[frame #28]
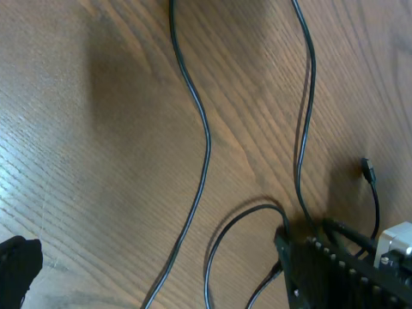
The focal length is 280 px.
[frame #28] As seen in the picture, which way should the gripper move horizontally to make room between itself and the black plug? Left.
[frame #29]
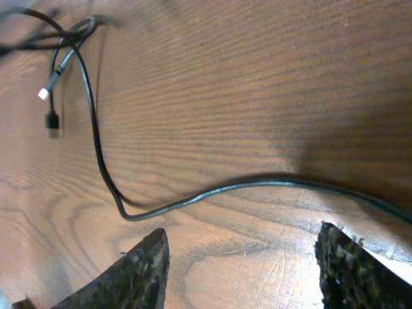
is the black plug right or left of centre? Left.
